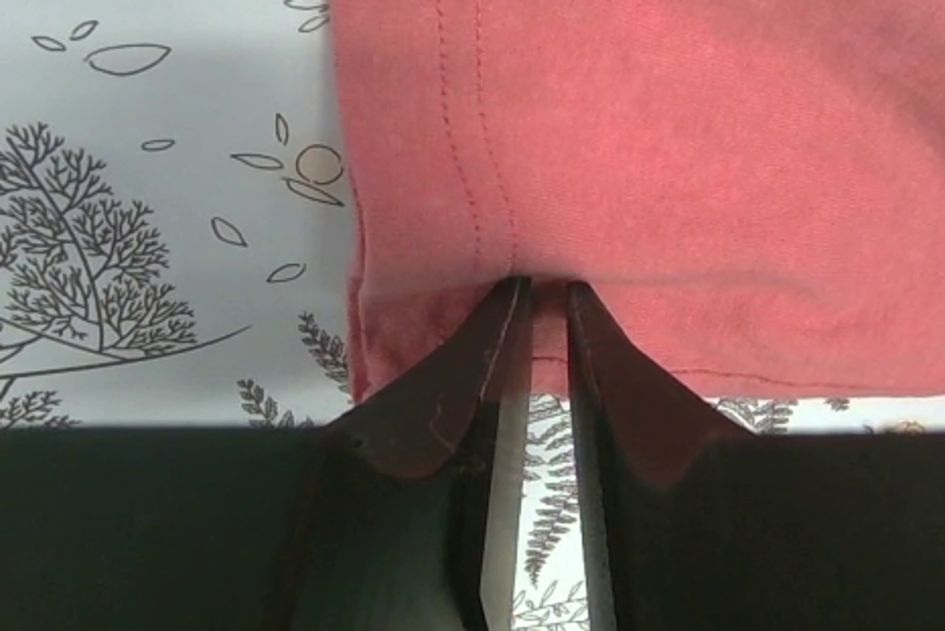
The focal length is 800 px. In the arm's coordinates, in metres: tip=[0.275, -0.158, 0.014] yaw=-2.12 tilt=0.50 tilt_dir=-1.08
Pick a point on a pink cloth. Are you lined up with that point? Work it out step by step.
Pink cloth: at (783, 23)
Going straight down, the gripper lands at: (540, 289)
Gap right in the picture ≈ 0.044 m
Gap up in the picture ≈ 0.048 m
Picture right, in the arm's axes = (cos(yaw), sin(yaw)) = (cos(-2.12), sin(-2.12)) = (-0.522, -0.853)
Picture up, in the arm's axes = (-sin(yaw), cos(yaw)) = (0.853, -0.522)
Move = gap right * picture right + gap up * picture up = 0.044 * (-0.522, -0.853) + 0.048 * (0.853, -0.522) = (0.018, -0.063) m
Target = tip + move = (0.275, -0.158) + (0.018, -0.063) = (0.293, -0.221) m
Length of the move = sqrt(0.018^2 + (-0.063)^2) = 0.066 m
Lined up (within 0.02 m)? 0.066 >= 0.02, so no
